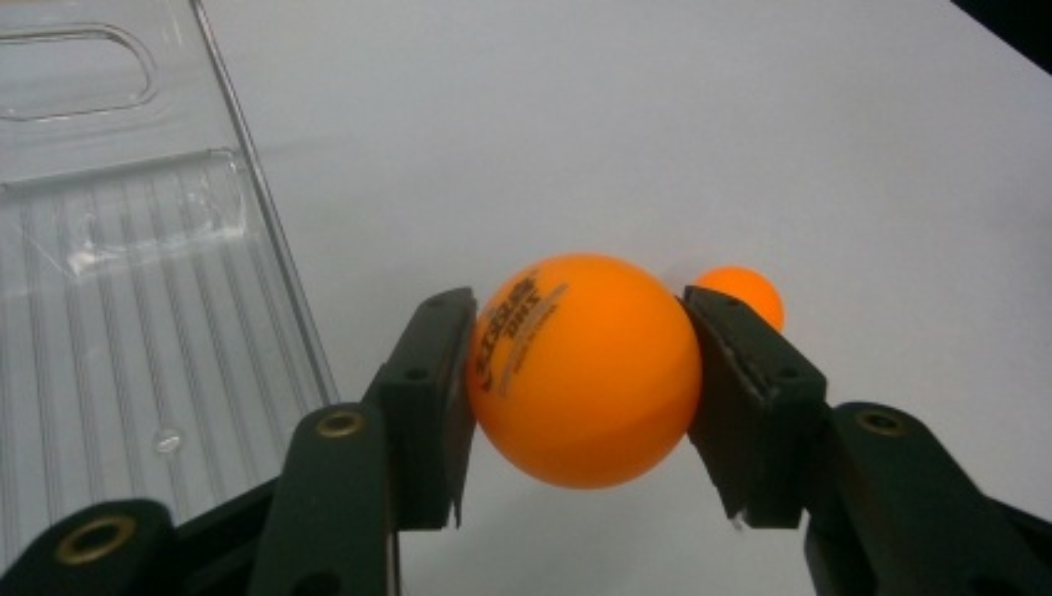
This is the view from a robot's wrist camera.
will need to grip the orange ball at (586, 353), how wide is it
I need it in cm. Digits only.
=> 3.6
